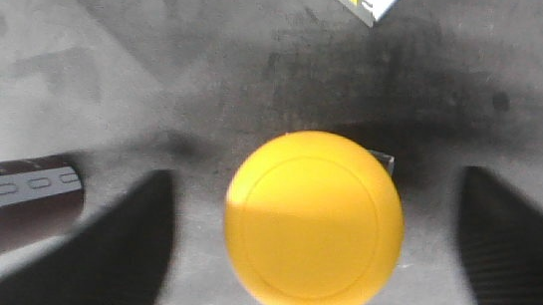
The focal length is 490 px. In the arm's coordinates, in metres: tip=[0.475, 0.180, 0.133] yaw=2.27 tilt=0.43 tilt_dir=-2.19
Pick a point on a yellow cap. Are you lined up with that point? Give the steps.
Yellow cap: at (315, 217)
Spot straight below the gripper: (318, 204)
Offset right in the image ≈ 0.001 m
Offset up in the image ≈ -0.001 m
Image right, in the arm's axes = (cos(yaw), sin(yaw)) = (cos(2.27), sin(2.27)) = (-0.644, 0.765)
Image up, in the arm's axes = (-sin(yaw), cos(yaw)) = (-0.765, -0.644)
Move = offset right × image right + offset up × image up = 0.001 × (-0.644, 0.765) + (-0.001) × (-0.765, -0.644) = (0.000, 0.001) m
Target = tip + move = (0.475, 0.180) + (0.000, 0.001) = (0.475, 0.181) m
Length of the move = √(0.000² + 0.001²) = 0.001 m
Lined up (within 0.02 m)? 0.001 < 0.02, so yes
